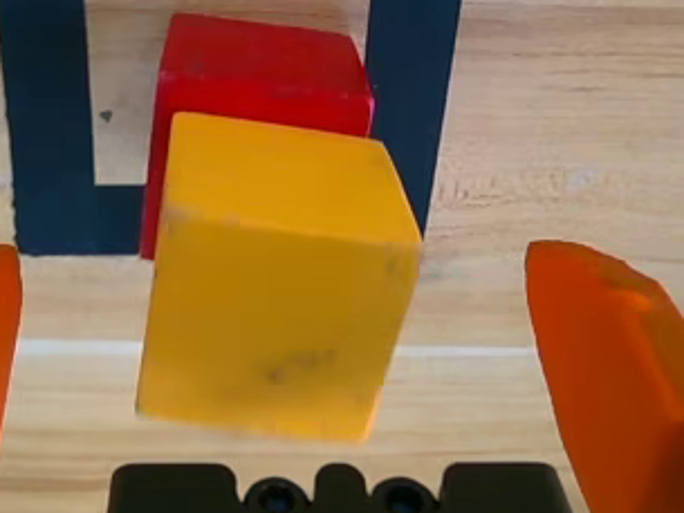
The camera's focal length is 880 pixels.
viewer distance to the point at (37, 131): 7.8 inches
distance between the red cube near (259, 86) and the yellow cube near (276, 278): 1.7 inches
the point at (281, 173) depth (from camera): 5.5 inches
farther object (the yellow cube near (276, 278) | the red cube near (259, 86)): the red cube
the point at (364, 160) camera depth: 6.0 inches
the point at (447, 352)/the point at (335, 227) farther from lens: the point at (447, 352)
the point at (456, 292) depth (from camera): 9.3 inches
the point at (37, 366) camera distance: 9.2 inches
